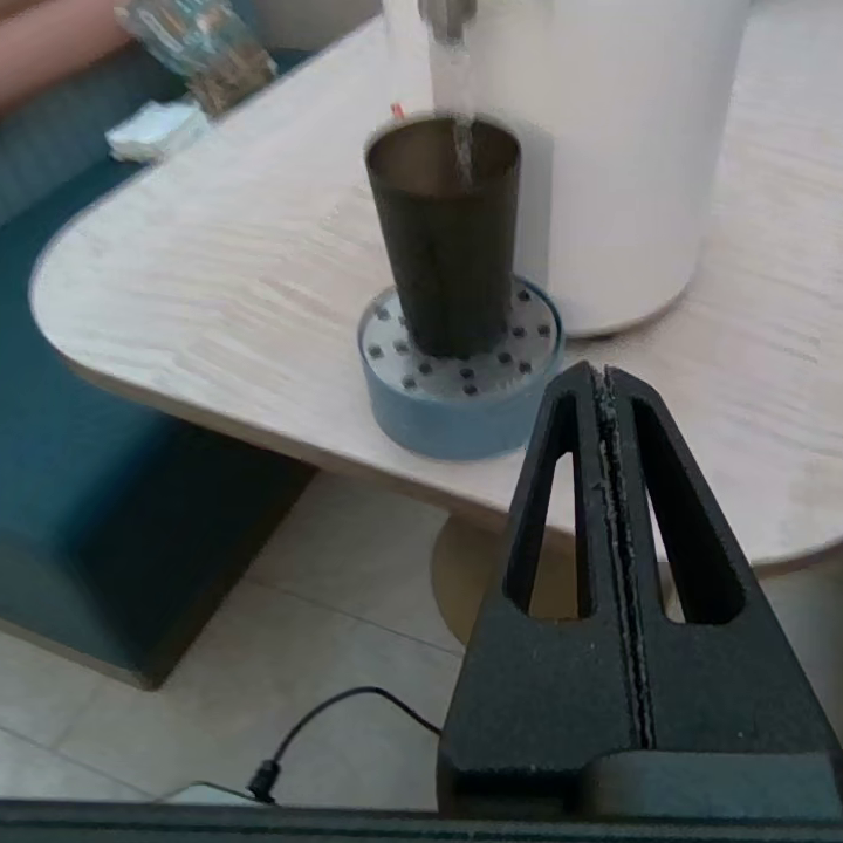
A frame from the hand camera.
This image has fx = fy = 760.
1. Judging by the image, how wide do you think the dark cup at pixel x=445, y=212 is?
Approximately 0.066 m.
